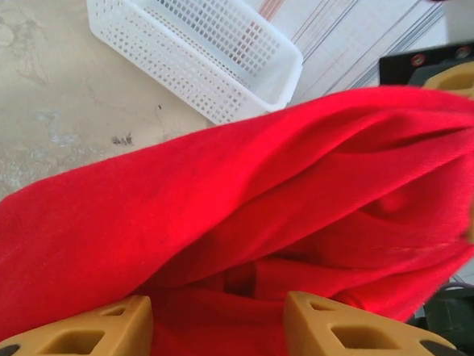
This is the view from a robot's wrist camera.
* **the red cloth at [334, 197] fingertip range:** 47 mm
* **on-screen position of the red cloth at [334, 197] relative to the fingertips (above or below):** above
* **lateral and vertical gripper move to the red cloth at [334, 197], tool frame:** right by 33 mm / up by 33 mm
